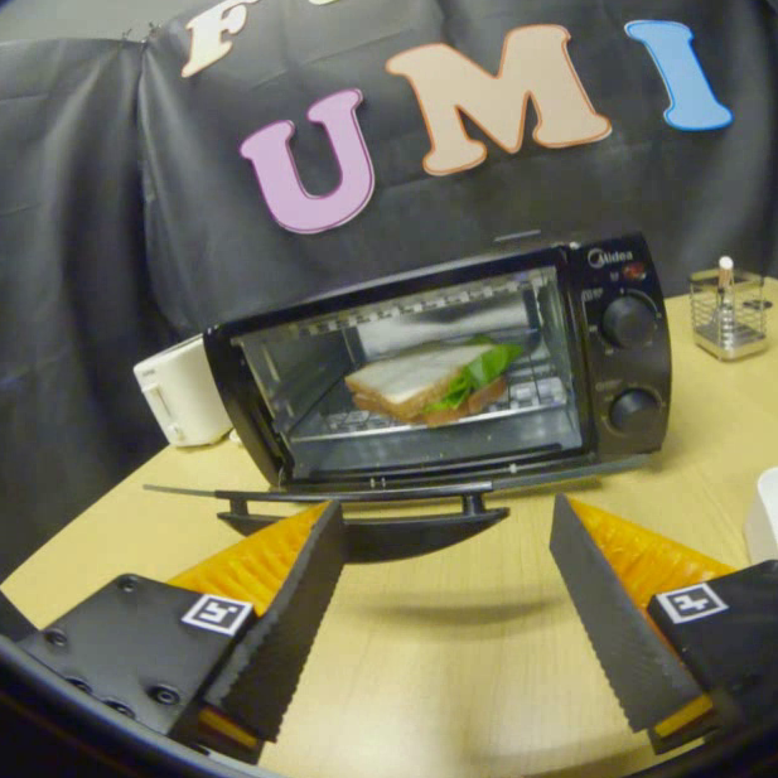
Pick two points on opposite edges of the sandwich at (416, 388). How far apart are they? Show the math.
True span ≈ 13.6 cm
Edges: (353, 401), (506, 370)
Apparent span = sqrt((506 - 353)^2 + (401 - 370)^2) = 156 px
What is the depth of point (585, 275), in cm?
24.5
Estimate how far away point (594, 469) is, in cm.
29.1
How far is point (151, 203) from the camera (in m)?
0.776
